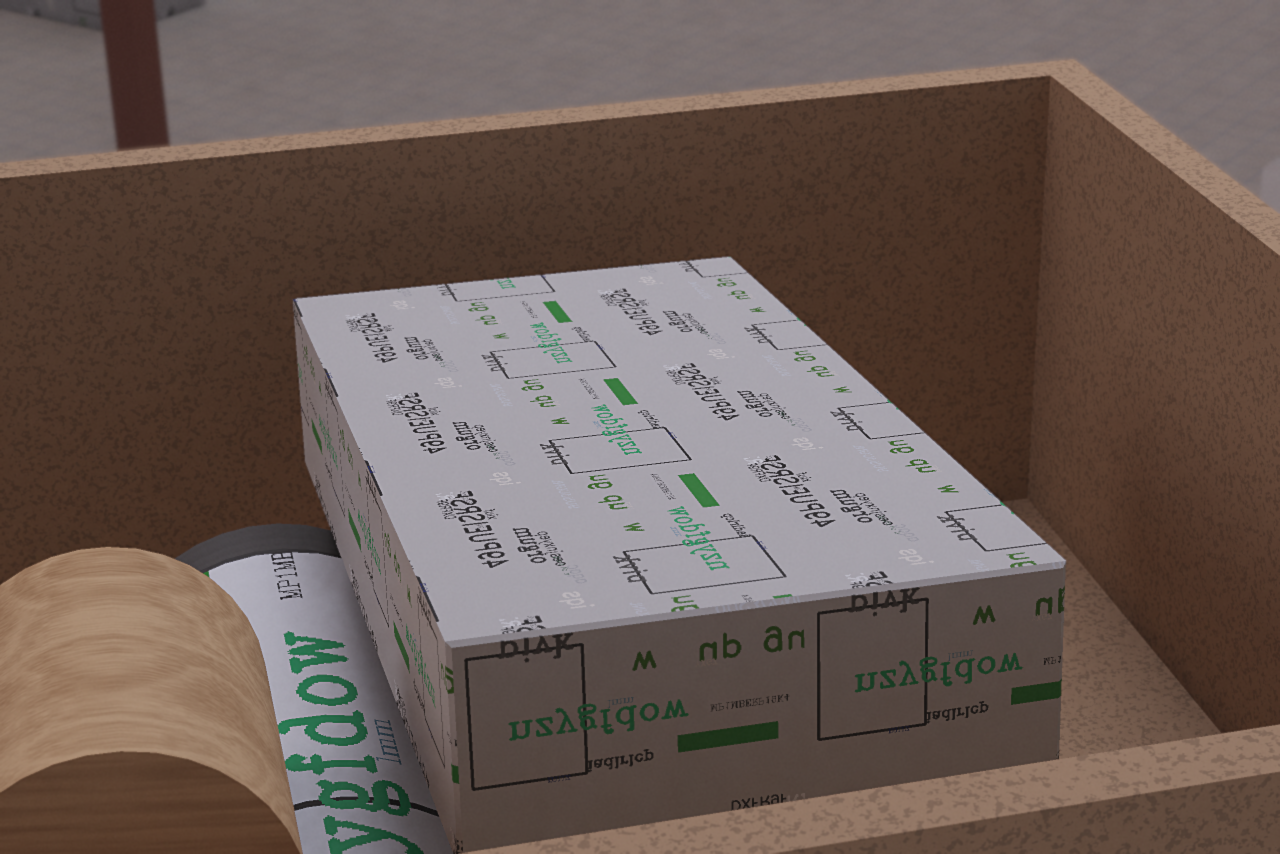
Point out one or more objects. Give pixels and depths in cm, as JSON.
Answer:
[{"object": "box", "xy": [662, 554], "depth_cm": 39.3}]

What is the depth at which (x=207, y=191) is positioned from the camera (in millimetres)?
565

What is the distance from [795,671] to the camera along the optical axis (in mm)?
379

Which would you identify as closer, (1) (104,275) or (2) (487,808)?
(2) (487,808)

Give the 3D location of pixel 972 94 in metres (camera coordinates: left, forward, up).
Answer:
(-0.081, 0.600, 0.081)

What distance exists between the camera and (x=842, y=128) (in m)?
0.595

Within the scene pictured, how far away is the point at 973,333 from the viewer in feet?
2.061

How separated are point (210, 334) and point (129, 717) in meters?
0.246

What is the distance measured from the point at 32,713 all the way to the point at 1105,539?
324 millimetres

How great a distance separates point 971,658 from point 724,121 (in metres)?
0.231

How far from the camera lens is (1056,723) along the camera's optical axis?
39.4 cm

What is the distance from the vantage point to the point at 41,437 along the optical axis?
1.905 feet

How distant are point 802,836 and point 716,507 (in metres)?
0.099

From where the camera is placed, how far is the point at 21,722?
0.348 metres

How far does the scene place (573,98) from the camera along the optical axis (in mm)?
3410

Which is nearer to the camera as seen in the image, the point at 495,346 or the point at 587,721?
the point at 587,721

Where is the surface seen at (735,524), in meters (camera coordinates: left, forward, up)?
(-0.016, 0.404, -0.016)

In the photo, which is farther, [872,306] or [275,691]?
[872,306]
